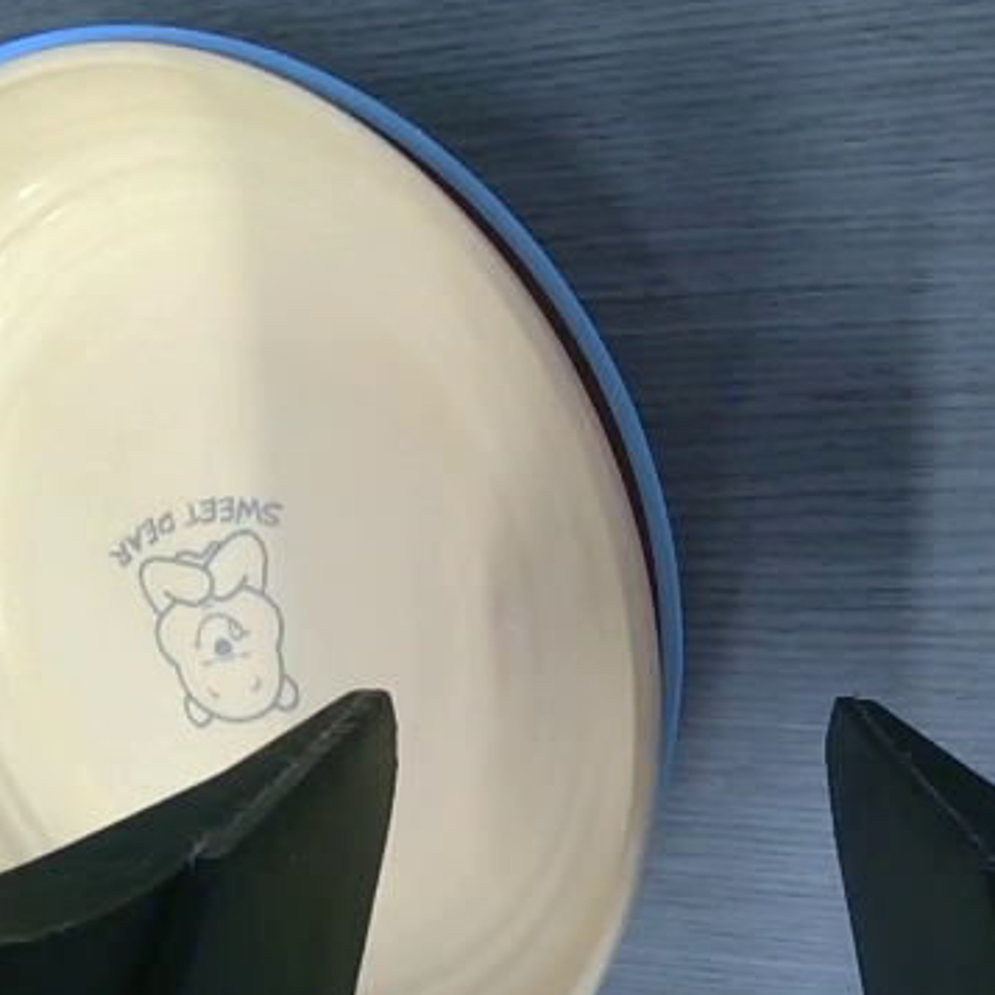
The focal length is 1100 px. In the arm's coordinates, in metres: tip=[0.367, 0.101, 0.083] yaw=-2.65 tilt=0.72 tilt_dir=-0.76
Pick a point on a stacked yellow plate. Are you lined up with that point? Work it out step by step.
Stacked yellow plate: pixel (146, 530)
Going straight down, the gripper lands at: (629, 690)
Error right in the picture ≈ -0.109 m
Error up in the picture ≈ 0.014 m
Picture right, in the arm's axes = (cos(yaw), sin(yaw)) = (cos(-2.65), sin(-2.65)) = (-0.882, -0.472)
Picture up, in the arm's axes = (-sin(yaw), cos(yaw)) = (0.472, -0.882)
Move = error right * picture right + error up * picture up = -0.109 * (-0.882, -0.472) + 0.014 * (0.472, -0.882) = (0.103, 0.039) m
Goal = tip + move = (0.367, 0.101) + (0.103, 0.039) = (0.470, 0.140) m
Distance to move = sqrt(0.103^2 + 0.039^2) = 0.110 m
Lined up (within 0.02 m)? 0.110 >= 0.02, so no
